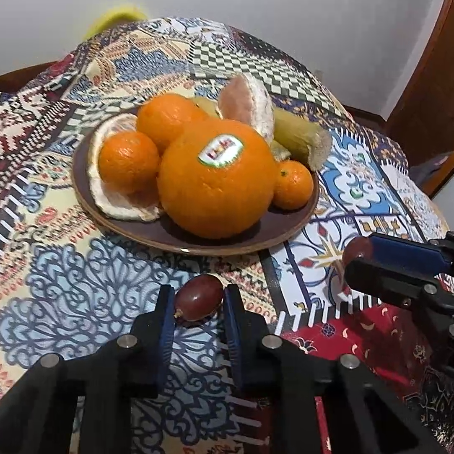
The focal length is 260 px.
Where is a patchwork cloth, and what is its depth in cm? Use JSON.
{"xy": [6, 276], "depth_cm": 11.6}
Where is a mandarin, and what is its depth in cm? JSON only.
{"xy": [129, 160], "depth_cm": 13.0}
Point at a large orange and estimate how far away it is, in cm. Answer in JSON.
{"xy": [217, 173], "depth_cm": 11.3}
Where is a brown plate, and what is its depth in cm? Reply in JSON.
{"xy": [276, 227], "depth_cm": 15.6}
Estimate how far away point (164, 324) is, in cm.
9.3
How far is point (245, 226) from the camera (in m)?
0.134
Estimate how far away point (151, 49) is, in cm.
37.2
